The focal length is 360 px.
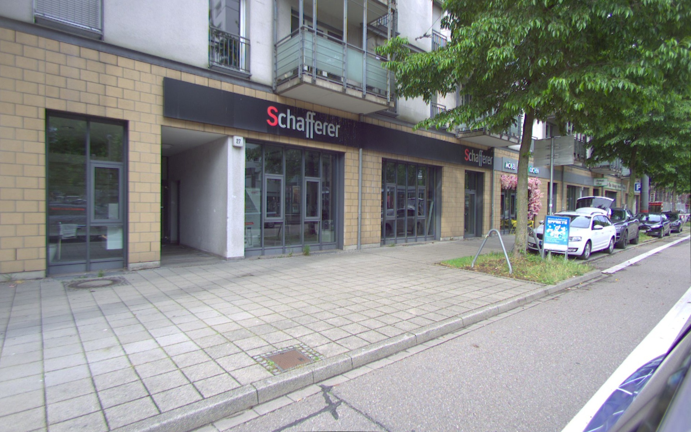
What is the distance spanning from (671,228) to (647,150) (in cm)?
686

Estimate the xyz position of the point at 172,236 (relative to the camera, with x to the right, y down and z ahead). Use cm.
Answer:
(-591, 83, 1256)

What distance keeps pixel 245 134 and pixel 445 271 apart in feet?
18.7

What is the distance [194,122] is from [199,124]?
0.37 feet

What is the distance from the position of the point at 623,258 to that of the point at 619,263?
5.09 feet

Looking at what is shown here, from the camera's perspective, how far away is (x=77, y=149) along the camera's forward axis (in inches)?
429

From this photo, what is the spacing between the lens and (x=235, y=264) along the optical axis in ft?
27.3

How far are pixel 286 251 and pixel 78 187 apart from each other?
5.03 metres

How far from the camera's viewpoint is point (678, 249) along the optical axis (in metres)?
14.3

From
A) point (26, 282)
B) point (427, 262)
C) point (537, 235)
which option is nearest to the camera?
point (26, 282)

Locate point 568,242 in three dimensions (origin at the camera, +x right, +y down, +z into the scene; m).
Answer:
(7.13, 0.93, 11.19)

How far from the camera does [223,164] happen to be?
892cm

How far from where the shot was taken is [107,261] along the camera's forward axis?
739cm

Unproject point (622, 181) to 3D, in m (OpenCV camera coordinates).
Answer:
(25.81, -2.68, 32.79)

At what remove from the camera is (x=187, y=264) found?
8081 millimetres

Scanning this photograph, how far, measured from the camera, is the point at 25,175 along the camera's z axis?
6246 mm

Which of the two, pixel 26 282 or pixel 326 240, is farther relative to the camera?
pixel 326 240

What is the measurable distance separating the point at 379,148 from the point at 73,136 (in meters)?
8.61

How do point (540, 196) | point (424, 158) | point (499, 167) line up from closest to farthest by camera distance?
point (424, 158), point (499, 167), point (540, 196)

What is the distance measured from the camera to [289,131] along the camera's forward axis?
31.3 feet

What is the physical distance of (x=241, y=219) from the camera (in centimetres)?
1053

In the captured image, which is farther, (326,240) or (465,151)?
(465,151)

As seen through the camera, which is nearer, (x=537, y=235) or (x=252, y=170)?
(x=537, y=235)
